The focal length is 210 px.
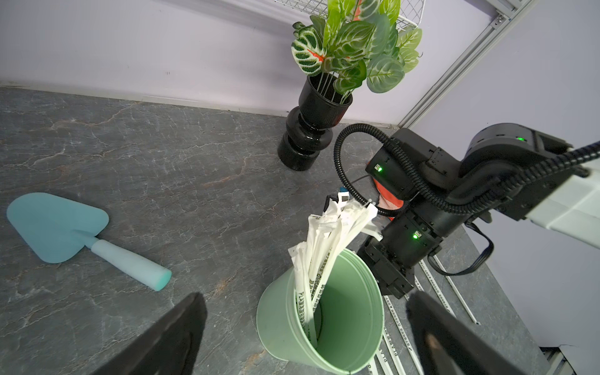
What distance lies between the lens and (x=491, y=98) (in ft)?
1.98

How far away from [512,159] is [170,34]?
0.52 meters

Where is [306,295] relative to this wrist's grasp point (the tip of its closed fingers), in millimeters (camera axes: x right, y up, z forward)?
(3, -47, 103)

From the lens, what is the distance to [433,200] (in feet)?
0.72

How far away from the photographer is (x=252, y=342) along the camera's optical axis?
29.4 cm

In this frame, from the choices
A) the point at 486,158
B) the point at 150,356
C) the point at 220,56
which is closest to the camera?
the point at 150,356

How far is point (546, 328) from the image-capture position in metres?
0.52

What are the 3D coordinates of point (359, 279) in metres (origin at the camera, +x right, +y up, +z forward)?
(0.065, -0.102, 0.241)

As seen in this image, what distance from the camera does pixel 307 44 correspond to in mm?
262

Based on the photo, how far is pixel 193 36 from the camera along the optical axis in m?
0.39

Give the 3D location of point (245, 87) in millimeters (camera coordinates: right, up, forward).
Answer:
(-137, 217, 504)

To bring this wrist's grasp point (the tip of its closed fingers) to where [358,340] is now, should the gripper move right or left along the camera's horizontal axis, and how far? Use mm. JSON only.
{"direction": "right", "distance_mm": 60}

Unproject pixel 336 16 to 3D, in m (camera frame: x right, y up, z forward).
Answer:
(0.040, 0.187, 0.251)

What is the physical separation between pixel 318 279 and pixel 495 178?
0.18m

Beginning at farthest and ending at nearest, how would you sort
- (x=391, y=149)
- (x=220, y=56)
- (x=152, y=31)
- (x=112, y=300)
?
(x=220, y=56) → (x=152, y=31) → (x=112, y=300) → (x=391, y=149)

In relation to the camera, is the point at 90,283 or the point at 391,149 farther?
the point at 90,283

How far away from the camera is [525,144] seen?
16.9 centimetres

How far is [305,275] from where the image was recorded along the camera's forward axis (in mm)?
199

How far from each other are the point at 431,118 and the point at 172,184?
2.644 feet

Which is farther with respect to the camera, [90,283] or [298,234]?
[298,234]

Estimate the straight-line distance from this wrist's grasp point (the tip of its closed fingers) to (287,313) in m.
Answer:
0.12

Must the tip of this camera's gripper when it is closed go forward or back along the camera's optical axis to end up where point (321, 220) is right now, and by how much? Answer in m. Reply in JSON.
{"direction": "forward", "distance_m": 0.108}

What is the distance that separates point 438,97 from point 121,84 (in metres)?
0.87

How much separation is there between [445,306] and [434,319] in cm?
49.9

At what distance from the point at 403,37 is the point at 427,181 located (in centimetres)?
24.5

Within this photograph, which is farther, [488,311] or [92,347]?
[488,311]

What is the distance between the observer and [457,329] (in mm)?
70
